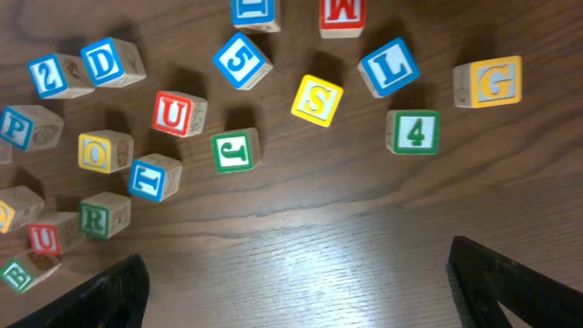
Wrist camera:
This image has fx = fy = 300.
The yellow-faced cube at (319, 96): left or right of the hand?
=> right
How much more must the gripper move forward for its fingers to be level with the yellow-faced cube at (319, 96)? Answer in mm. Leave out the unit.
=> 140
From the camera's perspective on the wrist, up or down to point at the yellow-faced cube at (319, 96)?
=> up
